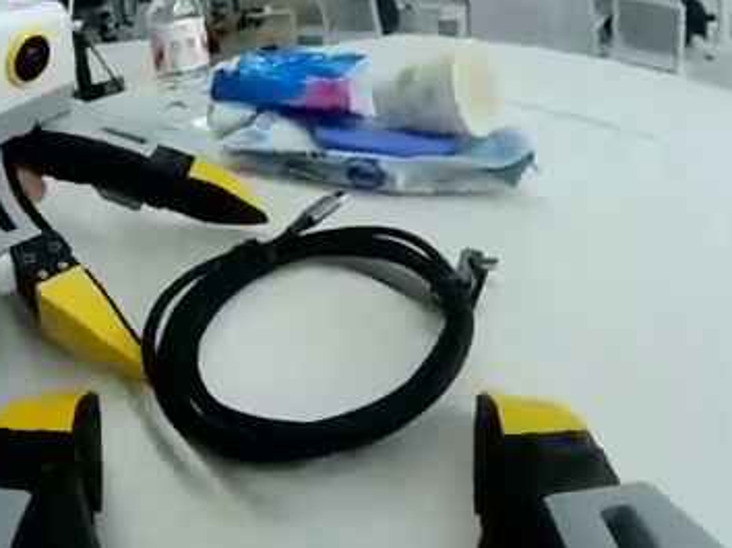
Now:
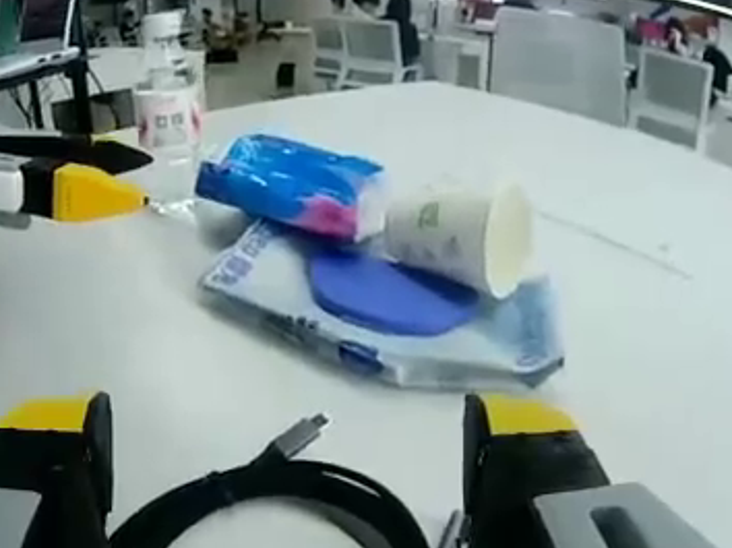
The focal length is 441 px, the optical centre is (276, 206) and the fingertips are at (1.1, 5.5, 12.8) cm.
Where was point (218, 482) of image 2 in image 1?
[261, 246]
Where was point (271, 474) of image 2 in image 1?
[303, 241]
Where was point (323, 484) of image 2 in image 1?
[348, 243]
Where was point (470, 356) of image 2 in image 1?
[455, 161]
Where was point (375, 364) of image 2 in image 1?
[378, 175]
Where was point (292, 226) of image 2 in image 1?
[296, 107]
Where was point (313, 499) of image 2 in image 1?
[341, 255]
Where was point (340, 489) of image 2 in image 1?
[364, 243]
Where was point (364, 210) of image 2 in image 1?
[354, 87]
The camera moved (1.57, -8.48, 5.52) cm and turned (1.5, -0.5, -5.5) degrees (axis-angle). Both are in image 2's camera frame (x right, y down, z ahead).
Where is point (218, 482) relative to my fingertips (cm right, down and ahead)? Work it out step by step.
In image 1: (261, 246)
Lens distortion: too large to triangulate
Estimated depth: about 14.6 cm
Right of the camera: about -2.3 cm
Down from the camera: about 10.8 cm
Offset = (right, down, depth) - fingertips = (-2.3, 10.8, 14.6) - (1.1, 5.5, 12.8) = (-3.4, 5.3, 1.8) cm
Is that point where the fingertips would close? no
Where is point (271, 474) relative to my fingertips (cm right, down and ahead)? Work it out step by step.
In image 1: (303, 241)
Lens distortion: too large to triangulate
Estimated depth: about 15.2 cm
Right of the camera: about -0.2 cm
Down from the camera: about 10.7 cm
Offset = (right, down, depth) - fingertips = (-0.2, 10.7, 15.2) - (1.1, 5.5, 12.8) = (-1.3, 5.2, 2.4) cm
Is that point where the fingertips would close? no
